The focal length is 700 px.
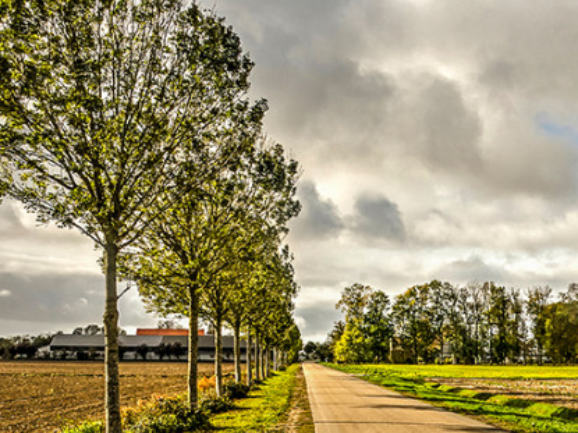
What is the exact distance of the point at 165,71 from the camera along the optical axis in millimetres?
19063

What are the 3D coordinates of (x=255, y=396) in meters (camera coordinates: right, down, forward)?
(-2.05, 11.28, 44.38)

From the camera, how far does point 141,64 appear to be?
61.8 ft

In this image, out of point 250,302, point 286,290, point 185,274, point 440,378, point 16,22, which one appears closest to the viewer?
point 16,22

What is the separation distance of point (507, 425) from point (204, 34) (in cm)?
1771

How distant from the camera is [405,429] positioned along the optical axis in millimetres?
24017

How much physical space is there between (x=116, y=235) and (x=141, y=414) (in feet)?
37.7

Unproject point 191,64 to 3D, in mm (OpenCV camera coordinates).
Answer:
(-2649, -4164, 19514)

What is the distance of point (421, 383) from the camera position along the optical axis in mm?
62840

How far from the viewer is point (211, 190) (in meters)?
26.0

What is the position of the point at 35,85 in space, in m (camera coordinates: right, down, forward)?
(-5.92, -3.07, 16.89)

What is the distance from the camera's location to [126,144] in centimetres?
1831

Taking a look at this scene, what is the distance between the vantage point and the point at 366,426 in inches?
994

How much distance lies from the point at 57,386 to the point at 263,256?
37.6 m

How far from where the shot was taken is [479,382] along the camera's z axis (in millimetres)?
62795

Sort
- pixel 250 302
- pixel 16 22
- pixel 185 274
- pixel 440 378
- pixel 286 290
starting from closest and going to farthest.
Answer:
pixel 16 22, pixel 185 274, pixel 250 302, pixel 286 290, pixel 440 378

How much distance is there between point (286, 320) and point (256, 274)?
39.4 m

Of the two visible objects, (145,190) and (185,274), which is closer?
(145,190)

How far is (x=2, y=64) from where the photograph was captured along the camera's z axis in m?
15.7

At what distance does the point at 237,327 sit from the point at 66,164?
28193mm

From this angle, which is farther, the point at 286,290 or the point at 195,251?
the point at 286,290

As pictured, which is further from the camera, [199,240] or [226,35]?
[199,240]

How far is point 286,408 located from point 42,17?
2342cm
